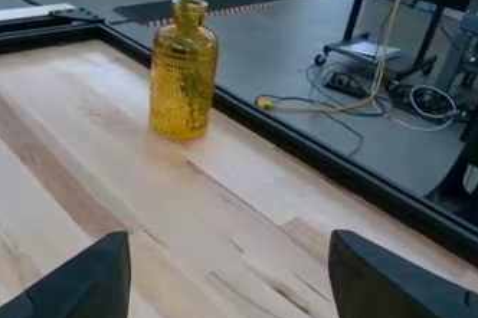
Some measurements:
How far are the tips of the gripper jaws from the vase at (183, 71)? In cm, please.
~34.7 cm
